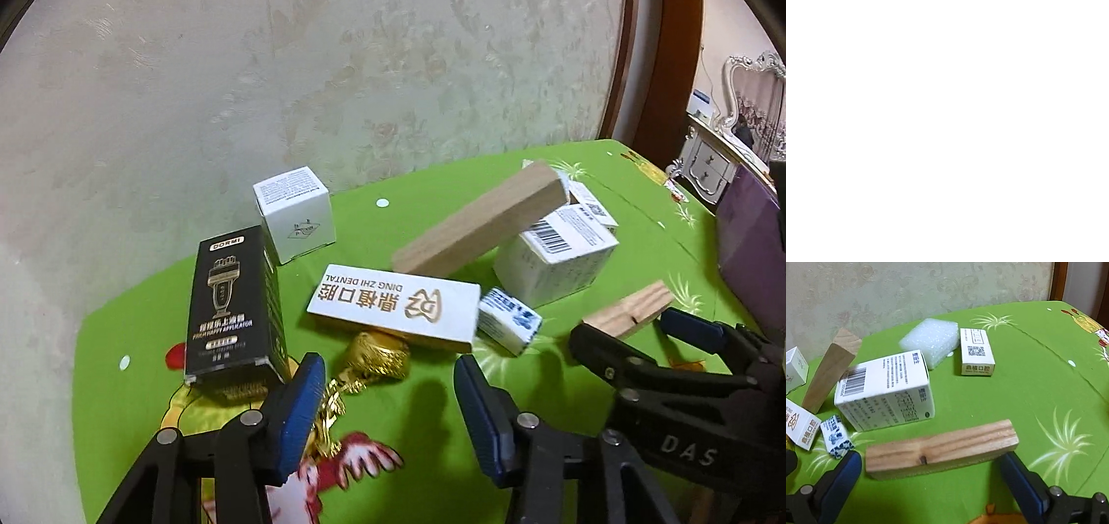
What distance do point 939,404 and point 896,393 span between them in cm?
4.7

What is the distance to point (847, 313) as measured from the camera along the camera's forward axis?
0.204 m

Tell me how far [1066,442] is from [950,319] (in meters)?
0.220

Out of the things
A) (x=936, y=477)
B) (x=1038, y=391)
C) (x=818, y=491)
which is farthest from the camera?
(x=1038, y=391)

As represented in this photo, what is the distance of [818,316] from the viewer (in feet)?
0.598

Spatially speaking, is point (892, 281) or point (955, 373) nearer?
point (955, 373)

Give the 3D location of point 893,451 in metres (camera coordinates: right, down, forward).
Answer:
(-0.032, 0.036, 0.103)

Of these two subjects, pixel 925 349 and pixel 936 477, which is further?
pixel 925 349

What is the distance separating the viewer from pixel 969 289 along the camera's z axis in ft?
0.879

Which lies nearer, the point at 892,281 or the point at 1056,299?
the point at 892,281

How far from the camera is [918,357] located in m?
0.132

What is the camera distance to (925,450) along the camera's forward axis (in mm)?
103

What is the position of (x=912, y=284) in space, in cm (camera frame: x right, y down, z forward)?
(-4.7, -15.7, 22.3)

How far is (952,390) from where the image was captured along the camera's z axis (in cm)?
16.1

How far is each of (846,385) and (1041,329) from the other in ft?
0.865

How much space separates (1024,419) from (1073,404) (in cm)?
6.1

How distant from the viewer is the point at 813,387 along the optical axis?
12.0cm

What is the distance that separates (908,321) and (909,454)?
0.222 metres

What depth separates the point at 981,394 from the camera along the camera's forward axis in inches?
6.15

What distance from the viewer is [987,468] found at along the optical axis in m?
0.113

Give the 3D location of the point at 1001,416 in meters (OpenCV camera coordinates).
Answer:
(0.043, 0.019, 0.140)

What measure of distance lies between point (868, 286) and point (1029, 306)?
0.926 feet

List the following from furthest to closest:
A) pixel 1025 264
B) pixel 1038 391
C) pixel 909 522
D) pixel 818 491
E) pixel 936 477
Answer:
pixel 1025 264 > pixel 1038 391 > pixel 936 477 > pixel 909 522 > pixel 818 491
